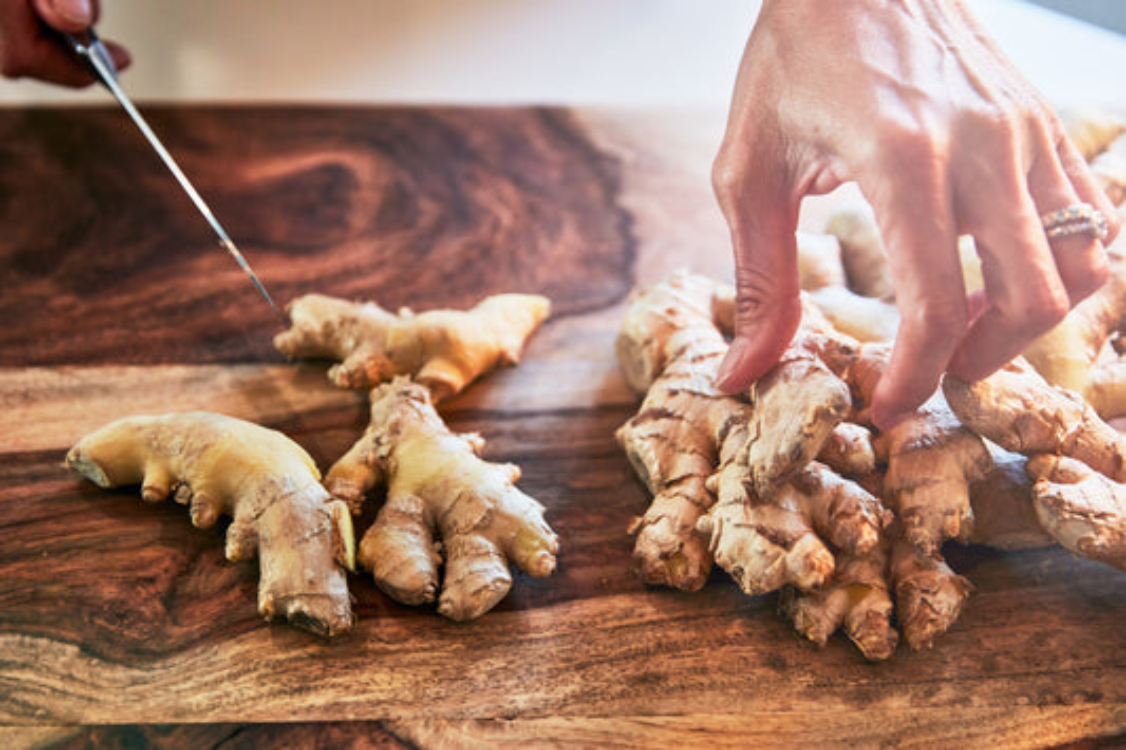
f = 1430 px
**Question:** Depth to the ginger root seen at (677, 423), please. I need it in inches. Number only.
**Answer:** 17.8

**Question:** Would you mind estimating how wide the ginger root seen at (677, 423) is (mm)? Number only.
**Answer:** 40

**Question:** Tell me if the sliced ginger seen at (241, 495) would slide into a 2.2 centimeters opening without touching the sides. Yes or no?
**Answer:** No

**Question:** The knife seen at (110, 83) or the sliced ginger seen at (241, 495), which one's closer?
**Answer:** sliced ginger

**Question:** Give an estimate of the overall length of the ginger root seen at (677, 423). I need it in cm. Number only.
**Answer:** 9.9

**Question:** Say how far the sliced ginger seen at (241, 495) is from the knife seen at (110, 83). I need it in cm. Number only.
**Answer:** 18.8

